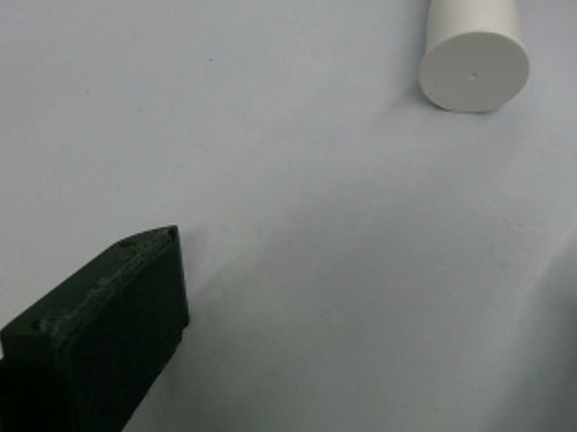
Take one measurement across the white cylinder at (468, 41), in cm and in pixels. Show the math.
Actual size ≈ 2.1 cm
Endpoints: (428, 41), (519, 41)
Size in the image = 519 - 428 = 91 px
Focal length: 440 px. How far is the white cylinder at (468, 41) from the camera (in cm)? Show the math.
Distance from the camera = focal length * actual size / size in the image = 440 * 2.1 / 91 = 10.2 cm
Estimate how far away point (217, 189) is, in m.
0.12
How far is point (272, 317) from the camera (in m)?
0.10
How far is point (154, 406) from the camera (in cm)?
9.3
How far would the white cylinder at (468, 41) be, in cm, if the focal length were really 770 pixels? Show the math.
Distance from the camera = focal length * actual size / size in the image = 770 * 2.1 / 91 = 17.8 cm
